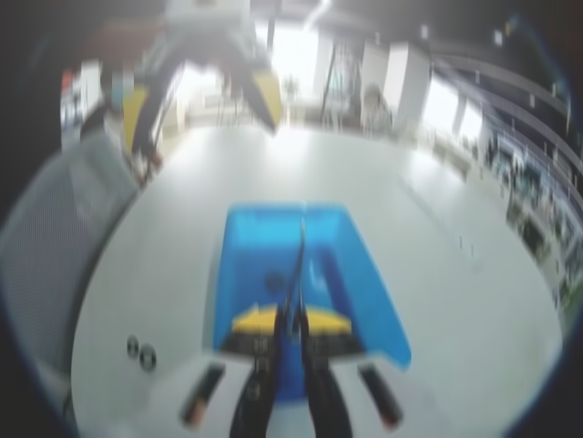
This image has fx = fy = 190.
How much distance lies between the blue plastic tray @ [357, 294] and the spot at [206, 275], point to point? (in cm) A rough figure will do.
15cm

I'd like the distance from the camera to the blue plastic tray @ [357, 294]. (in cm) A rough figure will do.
16cm

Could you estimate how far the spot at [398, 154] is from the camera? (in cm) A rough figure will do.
63cm

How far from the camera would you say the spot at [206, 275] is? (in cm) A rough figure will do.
18cm

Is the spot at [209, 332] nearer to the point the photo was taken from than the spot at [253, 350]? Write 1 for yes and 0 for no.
0

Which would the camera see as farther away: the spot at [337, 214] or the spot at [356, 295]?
the spot at [337, 214]

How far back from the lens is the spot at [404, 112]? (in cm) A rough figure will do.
312cm

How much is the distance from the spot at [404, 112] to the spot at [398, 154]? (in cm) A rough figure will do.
384cm

